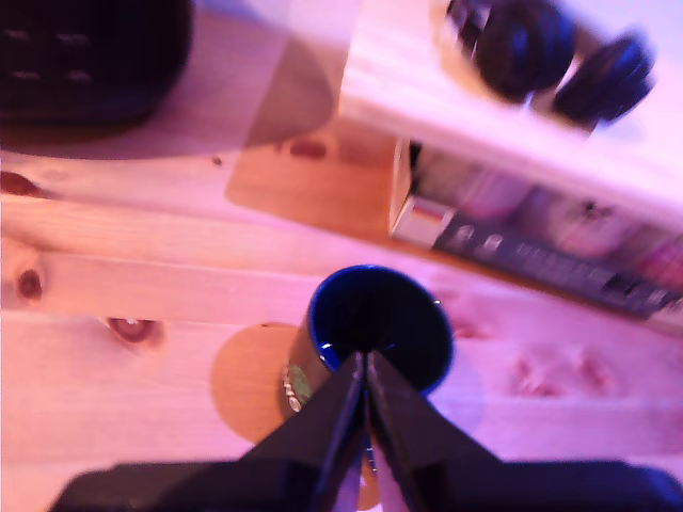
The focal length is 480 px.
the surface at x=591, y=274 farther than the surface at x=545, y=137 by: 8.1 centimeters
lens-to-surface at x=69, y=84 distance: 34.4 centimeters
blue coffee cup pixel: x=377, y=324
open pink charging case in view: No
